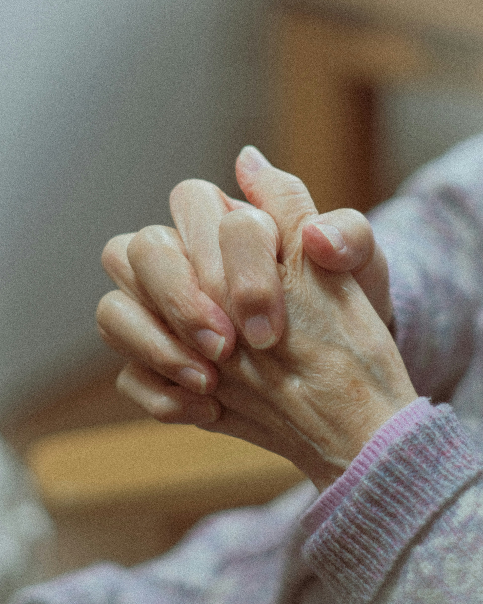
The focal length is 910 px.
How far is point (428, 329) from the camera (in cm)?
56.3
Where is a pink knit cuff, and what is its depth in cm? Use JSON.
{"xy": [364, 463], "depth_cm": 40.4}
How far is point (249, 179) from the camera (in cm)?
50.0
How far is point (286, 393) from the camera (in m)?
0.44
